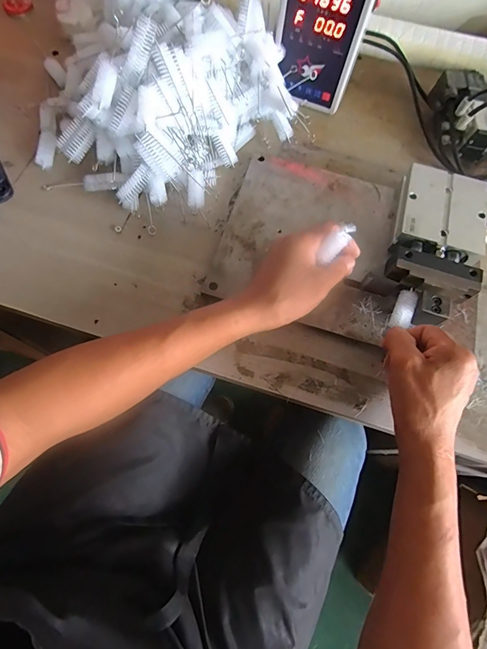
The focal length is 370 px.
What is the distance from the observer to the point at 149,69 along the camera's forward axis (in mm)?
396

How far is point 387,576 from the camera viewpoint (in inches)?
12.50

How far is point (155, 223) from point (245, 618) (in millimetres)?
468

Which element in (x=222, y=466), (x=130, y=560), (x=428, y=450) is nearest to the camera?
(x=428, y=450)

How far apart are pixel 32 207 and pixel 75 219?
6.0cm

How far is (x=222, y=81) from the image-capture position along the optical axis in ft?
1.478

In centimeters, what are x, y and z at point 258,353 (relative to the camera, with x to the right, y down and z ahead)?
(1.6, 3.2, 41.2)

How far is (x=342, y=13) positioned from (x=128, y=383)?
0.487m

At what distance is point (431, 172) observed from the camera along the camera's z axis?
0.452 m

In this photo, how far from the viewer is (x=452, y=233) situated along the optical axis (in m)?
0.422

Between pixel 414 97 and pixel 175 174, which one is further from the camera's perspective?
pixel 414 97

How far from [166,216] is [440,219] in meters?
0.334

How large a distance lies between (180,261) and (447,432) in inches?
12.91

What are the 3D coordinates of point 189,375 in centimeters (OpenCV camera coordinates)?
(-8.1, 7.4, 54.6)

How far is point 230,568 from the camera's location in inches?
17.74

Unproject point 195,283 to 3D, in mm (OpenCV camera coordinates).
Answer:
(-58, -50, 437)

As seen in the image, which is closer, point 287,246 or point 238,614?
point 287,246

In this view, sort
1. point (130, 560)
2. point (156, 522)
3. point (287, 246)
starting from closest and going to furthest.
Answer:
point (287, 246)
point (130, 560)
point (156, 522)

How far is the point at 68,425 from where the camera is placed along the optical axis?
336mm

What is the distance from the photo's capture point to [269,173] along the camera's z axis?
48.5 centimetres

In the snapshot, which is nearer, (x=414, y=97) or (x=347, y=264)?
(x=347, y=264)

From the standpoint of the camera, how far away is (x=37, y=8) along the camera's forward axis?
610 millimetres

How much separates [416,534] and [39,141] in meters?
0.605
